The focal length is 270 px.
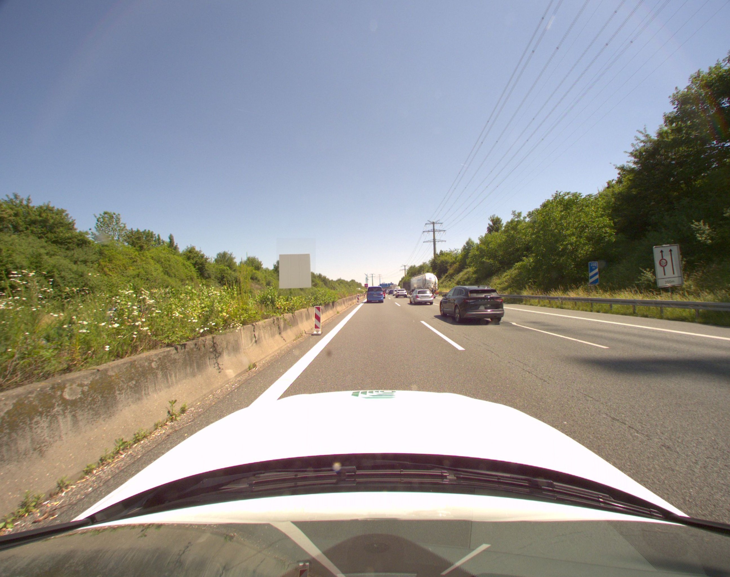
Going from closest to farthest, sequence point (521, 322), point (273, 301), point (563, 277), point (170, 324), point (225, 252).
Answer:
point (170, 324) → point (273, 301) → point (521, 322) → point (563, 277) → point (225, 252)

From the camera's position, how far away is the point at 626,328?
9.46m

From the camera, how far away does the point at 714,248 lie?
50.0 ft

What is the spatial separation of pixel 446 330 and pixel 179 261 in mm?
43389

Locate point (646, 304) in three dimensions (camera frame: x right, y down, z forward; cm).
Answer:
(1322, 83, 1307)

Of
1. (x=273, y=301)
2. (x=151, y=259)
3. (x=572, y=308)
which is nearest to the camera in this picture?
(x=273, y=301)

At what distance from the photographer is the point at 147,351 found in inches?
142

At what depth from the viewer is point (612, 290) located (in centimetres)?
1855

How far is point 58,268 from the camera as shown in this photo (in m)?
21.6

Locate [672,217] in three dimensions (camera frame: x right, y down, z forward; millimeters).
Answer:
(19002, -4314, 17185)

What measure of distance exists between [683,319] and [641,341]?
7.01 m

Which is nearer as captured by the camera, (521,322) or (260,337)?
(260,337)

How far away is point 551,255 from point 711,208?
9.84m

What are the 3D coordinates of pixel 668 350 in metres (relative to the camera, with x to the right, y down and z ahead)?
(6.95, 1.45, 6.37)

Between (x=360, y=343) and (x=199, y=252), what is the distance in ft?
152

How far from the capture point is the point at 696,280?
14767 mm

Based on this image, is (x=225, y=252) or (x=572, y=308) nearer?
(x=572, y=308)

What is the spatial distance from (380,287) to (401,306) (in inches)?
297

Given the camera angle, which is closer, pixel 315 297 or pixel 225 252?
pixel 315 297

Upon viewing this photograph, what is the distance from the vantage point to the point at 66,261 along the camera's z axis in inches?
887

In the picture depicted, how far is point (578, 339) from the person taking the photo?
7626 mm

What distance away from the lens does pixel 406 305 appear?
79.3 ft

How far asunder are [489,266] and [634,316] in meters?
32.1
